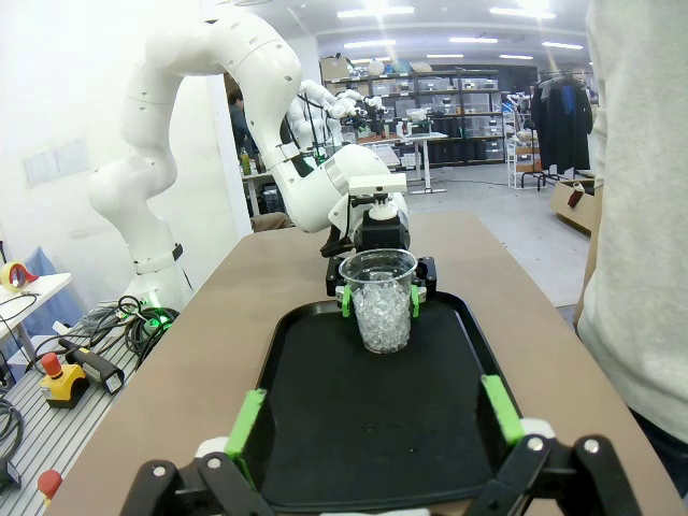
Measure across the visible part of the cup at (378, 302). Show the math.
Real size ~ 12.3 cm
Edges: (378, 249), (378, 353)
Size in pixels = 353 - 249 = 104 px
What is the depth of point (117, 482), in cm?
30.4
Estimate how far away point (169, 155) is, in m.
0.83
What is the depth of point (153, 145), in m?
0.75
